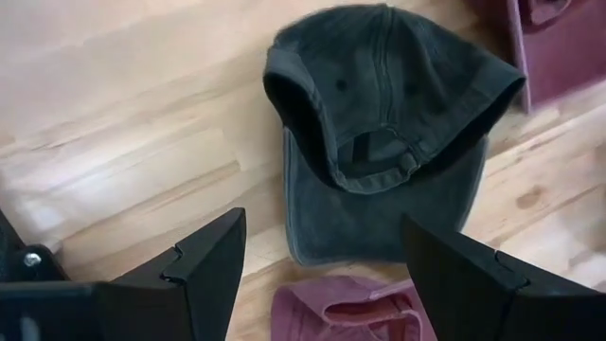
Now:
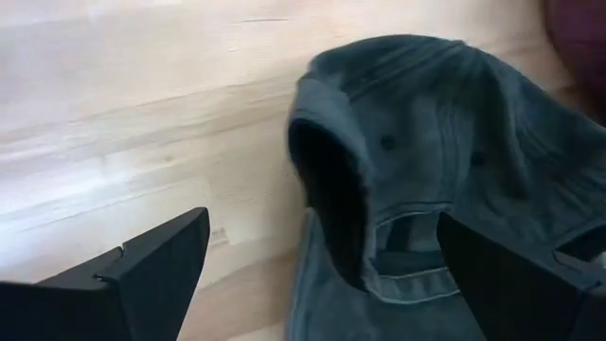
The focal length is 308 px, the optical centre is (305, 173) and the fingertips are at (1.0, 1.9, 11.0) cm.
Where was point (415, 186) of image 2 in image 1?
[363, 112]
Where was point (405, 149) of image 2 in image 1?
[353, 87]
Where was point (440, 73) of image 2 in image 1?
[371, 29]
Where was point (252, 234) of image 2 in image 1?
[256, 161]
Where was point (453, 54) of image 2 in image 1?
[376, 14]
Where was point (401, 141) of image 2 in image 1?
[350, 82]
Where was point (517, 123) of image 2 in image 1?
[433, 57]
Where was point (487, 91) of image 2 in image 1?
[406, 37]
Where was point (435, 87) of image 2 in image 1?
[369, 40]
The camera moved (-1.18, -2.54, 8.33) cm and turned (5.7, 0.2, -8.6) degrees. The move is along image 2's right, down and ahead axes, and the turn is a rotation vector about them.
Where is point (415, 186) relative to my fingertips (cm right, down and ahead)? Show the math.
Same point in image 1: (363, 112)
Lens distortion: small
With the camera's turn undone = (363, 112) rotated by (-5.7, -0.2, 8.6) degrees = (367, 152)
Parallax in x = 367 - 415 = -48 px
Pixels from centre = 367 - 305 = 62 px
Depth = (focal length * move right - pixels from centre * move ahead) / parallax = (308 * (-1.18) - 62 * 8.33) / (-48) = (-363.44 - 516.46) / (-48) = -879.9 / (-48) = 18.3 cm
Right of the camera = (x - centre x) * depth / focal length = (415 - 305) * 18.3 / 308 = 6.5 cm
Down from the camera = (y - centre y) * depth / focal length = (186 - 173) * 18.3 / 308 = 0.8 cm
From the fingertips = (right, down, depth) - fingertips = (6.5, 0.8, 18.3) - (1.0, 1.9, 11.0) = (5.5, -1.1, 7.3) cm
Between the fingers? no
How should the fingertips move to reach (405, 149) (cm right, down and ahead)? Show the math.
Same point in image 1: (353, 87)
Lens distortion: small
With the camera's turn undone = (353, 87) rotated by (-5.7, -0.2, 8.6) degrees = (361, 127)
Parallax in x = 361 - 405 = -44 px
Pixels from centre = 361 - 305 = 56 px
Depth = (focal length * move right - pixels from centre * move ahead) / parallax = (308 * (-1.18) - 56 * 8.33) / (-44) = (-363.44 - 466.48) / (-44) = -829.92 / (-44) = 18.9 cm
Right of the camera = (x - centre x) * depth / focal length = (405 - 305) * 18.9 / 308 = 6.1 cm
Down from the camera = (y - centre y) * depth / focal length = (149 - 173) * 18.9 / 308 = -1.5 cm
From the fingertips = (right, down, depth) - fingertips = (6.1, -1.5, 18.9) - (1.0, 1.9, 11.0) = (5.1, -3.4, 7.9) cm
Between the fingers? no
